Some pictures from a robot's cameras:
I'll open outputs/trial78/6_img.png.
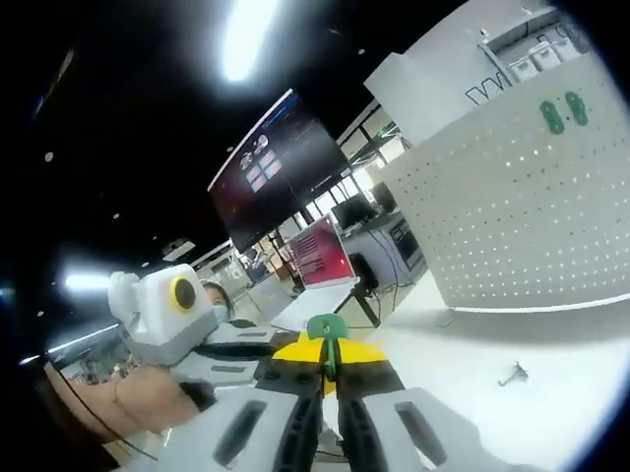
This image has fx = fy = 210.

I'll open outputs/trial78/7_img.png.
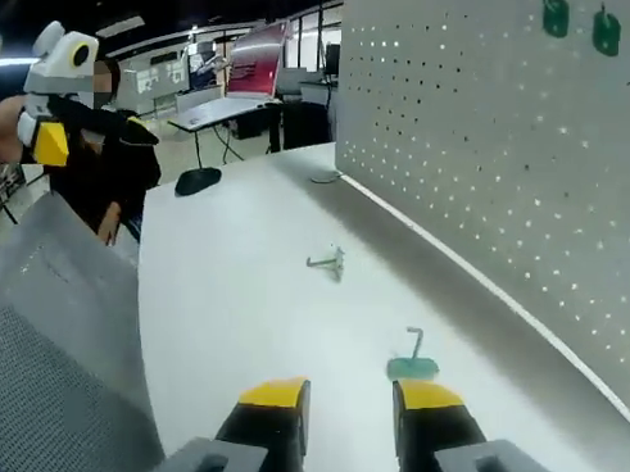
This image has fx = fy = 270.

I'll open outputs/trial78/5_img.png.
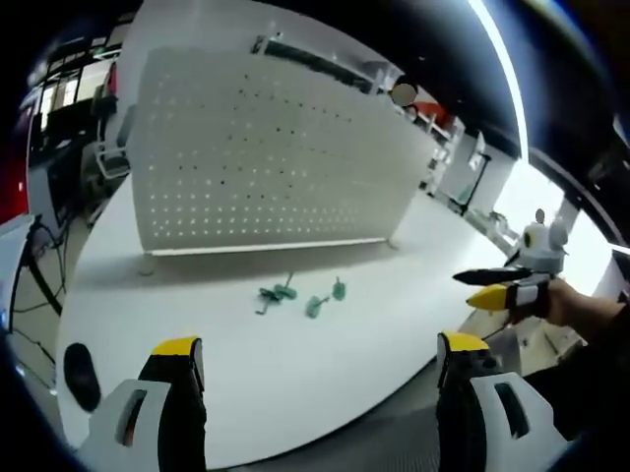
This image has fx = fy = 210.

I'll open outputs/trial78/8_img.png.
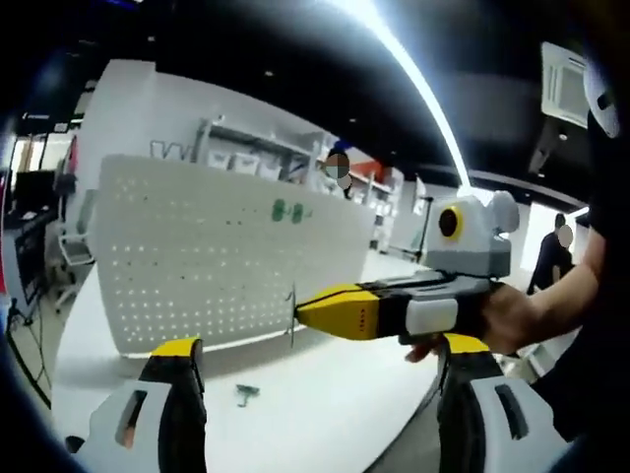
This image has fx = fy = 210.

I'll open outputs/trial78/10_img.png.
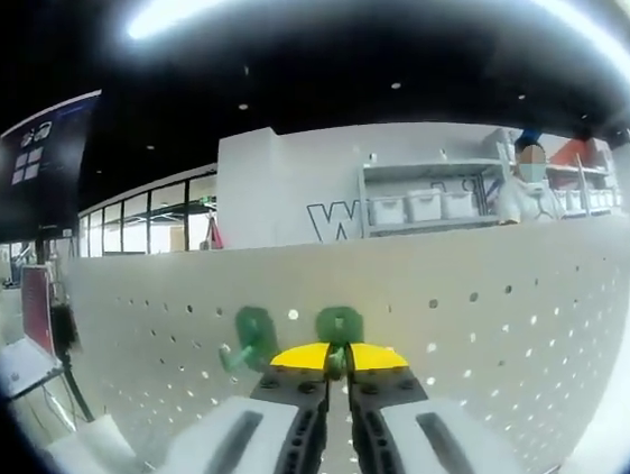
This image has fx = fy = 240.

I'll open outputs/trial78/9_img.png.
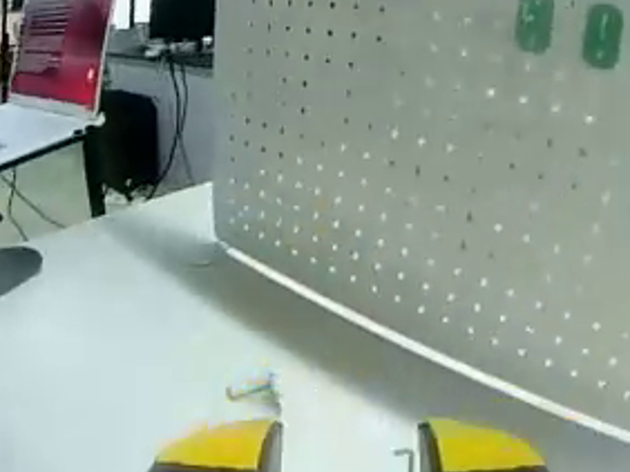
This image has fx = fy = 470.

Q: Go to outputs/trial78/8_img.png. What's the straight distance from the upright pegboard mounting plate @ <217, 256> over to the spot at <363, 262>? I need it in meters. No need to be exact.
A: 0.5
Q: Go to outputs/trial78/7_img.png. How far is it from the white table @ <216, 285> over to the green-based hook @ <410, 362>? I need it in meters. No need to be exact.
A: 0.2
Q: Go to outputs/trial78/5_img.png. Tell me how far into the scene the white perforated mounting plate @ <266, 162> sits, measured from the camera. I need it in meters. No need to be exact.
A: 0.3
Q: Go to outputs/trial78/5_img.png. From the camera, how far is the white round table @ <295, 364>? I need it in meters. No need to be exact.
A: 0.3
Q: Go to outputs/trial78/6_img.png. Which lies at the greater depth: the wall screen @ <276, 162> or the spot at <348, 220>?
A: spot at <348, 220>
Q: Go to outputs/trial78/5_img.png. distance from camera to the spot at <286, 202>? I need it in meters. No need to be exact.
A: 0.4
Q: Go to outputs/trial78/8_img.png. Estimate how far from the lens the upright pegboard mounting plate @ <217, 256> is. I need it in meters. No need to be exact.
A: 0.3
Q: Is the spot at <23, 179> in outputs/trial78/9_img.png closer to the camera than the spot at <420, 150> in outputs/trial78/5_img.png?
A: no
